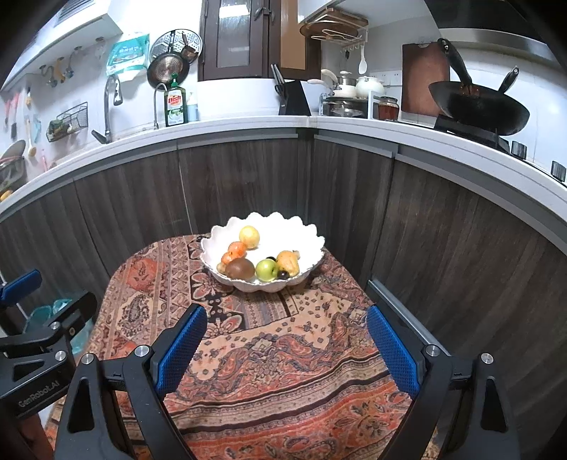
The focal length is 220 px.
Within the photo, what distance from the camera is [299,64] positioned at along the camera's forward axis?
104.2 centimetres

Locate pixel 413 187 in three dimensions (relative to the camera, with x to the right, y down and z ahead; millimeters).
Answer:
(251, -113, 367)

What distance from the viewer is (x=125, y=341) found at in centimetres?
30.7

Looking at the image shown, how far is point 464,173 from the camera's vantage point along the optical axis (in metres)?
0.248

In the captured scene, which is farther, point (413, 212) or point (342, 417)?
point (413, 212)

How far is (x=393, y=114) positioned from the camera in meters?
0.783

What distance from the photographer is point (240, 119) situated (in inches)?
22.51

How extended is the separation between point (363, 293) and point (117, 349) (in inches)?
20.52

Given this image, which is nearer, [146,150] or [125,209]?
[146,150]

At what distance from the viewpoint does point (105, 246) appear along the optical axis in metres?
0.598

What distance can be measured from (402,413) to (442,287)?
248 millimetres

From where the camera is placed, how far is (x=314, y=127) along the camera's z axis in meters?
0.627

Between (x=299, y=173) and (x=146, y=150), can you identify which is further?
(x=299, y=173)

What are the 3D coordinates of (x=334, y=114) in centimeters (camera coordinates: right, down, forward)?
(26.0, -70.1, 100.5)

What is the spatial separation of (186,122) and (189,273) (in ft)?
2.754

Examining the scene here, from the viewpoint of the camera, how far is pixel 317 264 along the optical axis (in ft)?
1.464

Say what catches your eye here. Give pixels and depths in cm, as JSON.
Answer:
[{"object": "brown kiwi", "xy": [240, 268], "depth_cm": 43.5}, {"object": "green apple", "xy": [268, 270], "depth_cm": 44.9}, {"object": "orange-yellow fruit", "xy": [288, 261], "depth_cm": 47.8}, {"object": "yellow apple", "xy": [249, 236], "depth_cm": 54.9}, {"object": "cabinets", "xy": [443, 247], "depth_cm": 32.6}, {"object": "orange fruit", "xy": [236, 249], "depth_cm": 52.2}]

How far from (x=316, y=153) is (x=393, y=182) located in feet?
1.116
